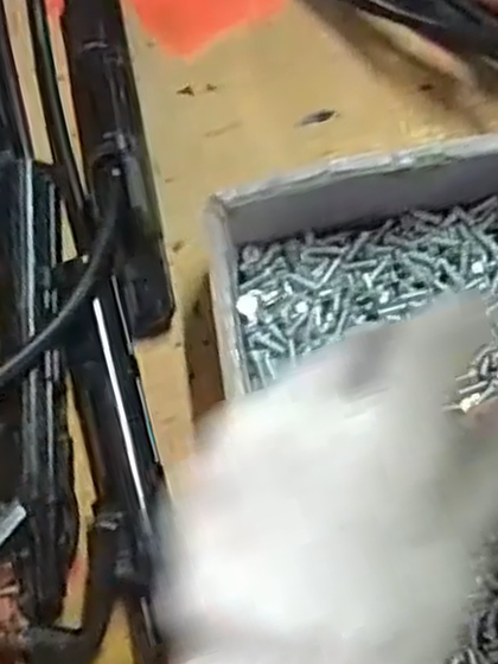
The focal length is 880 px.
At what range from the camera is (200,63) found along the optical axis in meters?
0.476

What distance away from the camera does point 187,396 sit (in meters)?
0.425

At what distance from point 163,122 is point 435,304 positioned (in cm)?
17.3

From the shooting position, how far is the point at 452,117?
1.533ft

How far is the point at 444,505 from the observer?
0.781ft

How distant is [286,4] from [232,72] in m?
0.051

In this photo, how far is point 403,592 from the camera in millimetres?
233

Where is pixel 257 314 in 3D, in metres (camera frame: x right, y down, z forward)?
(0.005, -0.008, 0.418)

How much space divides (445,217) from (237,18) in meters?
0.161

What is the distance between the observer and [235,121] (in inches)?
18.55

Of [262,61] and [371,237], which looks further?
[262,61]

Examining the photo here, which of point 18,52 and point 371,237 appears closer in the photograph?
point 371,237

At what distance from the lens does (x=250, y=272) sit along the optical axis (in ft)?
1.407

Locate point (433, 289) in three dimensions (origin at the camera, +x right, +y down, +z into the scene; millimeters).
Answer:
(91, -21, 428)

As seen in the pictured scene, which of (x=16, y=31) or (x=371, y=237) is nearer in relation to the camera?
(x=371, y=237)

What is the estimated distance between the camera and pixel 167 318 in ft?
1.421

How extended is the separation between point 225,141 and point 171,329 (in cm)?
10.8

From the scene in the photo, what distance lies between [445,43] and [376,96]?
4.7cm

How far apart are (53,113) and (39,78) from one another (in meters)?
0.023

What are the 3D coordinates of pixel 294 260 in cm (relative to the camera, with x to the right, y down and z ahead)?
(2.2, -3.5, 42.8)

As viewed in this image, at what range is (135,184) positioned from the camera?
424mm
